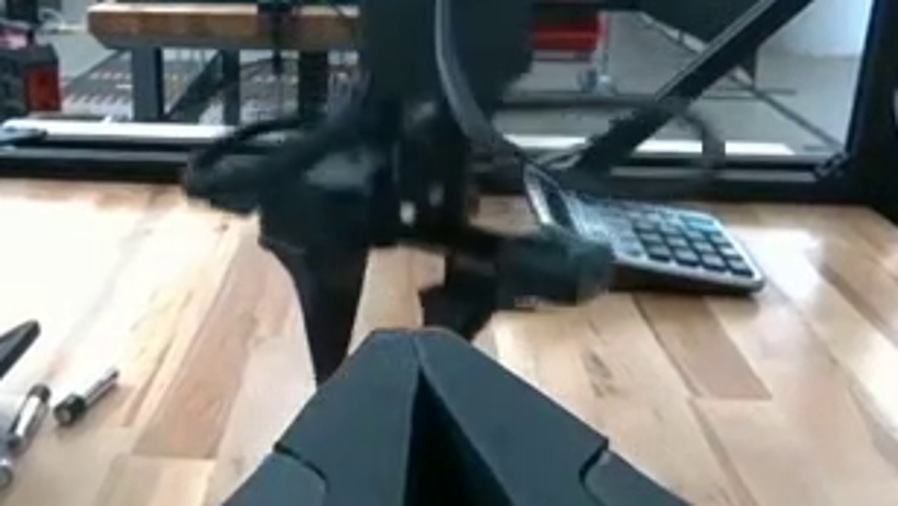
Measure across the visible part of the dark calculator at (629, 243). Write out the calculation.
Real size ≈ 13.4 cm
Opposite edges: (543, 221), (761, 277)
Size in the image = sqrt((761 - 543)^2 + (277 - 221)^2) = 225 px
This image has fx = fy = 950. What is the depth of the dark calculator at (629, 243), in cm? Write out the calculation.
Distance from the camera = focal length * real size / size in the image = 950 * 13.4 / 225 = 56.6 cm
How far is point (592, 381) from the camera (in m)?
0.479
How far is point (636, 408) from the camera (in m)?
0.455
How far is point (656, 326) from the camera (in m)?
0.540
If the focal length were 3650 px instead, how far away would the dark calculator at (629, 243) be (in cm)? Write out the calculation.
Distance from the camera = focal length * real size / size in the image = 3650 * 13.4 / 225 = 217.4 cm
